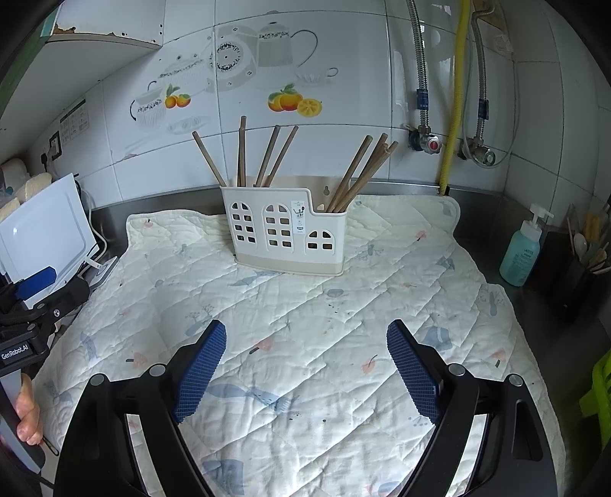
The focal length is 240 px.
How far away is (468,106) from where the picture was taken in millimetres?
304

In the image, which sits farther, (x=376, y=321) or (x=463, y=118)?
(x=463, y=118)

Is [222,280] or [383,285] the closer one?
[383,285]

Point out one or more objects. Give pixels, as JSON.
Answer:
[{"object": "dark utensil container", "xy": [584, 268]}, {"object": "teal soap pump bottle", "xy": [521, 254]}]

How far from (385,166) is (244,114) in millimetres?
294

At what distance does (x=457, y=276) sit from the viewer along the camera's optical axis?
344 mm

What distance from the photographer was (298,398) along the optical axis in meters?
0.210

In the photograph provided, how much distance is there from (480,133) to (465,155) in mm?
65

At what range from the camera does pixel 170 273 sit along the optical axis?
39.0 centimetres

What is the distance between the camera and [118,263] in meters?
0.425

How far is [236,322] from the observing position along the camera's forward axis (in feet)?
0.979

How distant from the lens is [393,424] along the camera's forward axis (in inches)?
6.86

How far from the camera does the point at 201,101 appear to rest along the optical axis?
0.355 m

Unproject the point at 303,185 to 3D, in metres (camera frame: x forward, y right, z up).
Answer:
(0.362, -0.002, 0.118)

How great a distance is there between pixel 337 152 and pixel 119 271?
52.5 centimetres

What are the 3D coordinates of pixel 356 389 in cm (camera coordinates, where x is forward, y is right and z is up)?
(21.4, 5.4, -13.4)

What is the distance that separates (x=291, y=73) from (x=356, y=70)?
0.120 meters

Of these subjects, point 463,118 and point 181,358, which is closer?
point 181,358
